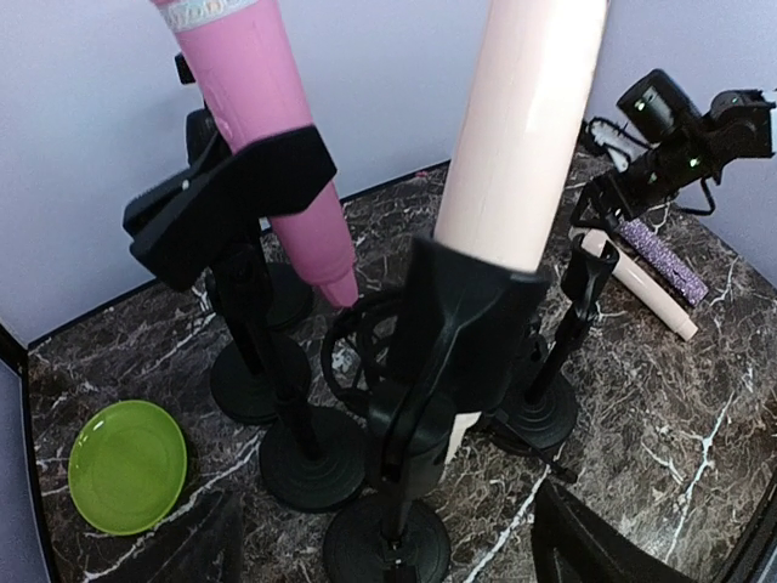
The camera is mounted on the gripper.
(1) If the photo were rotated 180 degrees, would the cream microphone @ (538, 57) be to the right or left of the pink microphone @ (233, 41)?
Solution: Left
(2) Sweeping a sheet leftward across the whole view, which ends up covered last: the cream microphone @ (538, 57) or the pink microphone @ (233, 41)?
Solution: The pink microphone
